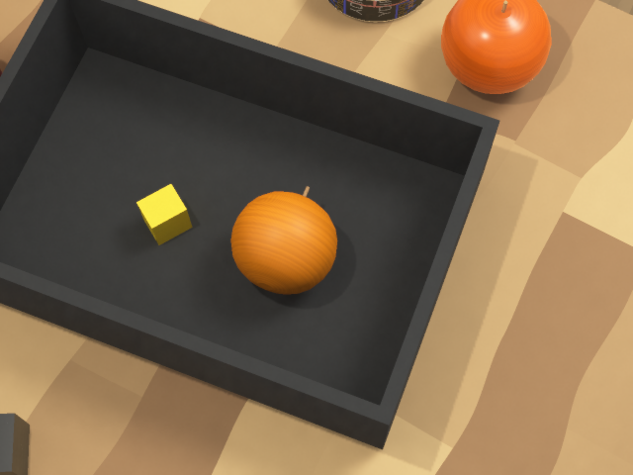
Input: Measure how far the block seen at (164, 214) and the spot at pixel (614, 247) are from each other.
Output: 29.3 cm
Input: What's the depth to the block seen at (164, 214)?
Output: 67.1 cm
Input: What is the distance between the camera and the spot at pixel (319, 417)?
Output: 63.0 cm
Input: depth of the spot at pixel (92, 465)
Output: 64.7 cm
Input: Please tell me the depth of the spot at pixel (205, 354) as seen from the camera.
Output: 59.4 cm
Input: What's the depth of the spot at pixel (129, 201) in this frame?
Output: 70.8 cm
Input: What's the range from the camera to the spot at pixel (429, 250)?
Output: 69.2 cm
